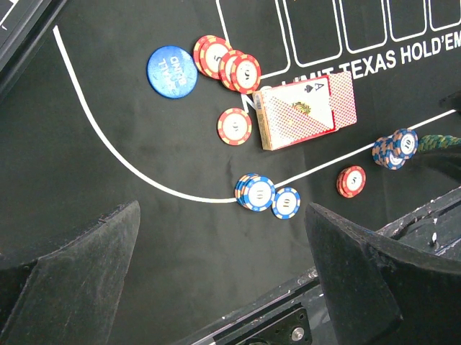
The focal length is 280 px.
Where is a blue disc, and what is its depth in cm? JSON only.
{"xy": [171, 70], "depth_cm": 27.1}
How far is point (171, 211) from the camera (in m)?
0.30
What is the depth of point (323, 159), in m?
0.36
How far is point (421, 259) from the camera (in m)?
0.08
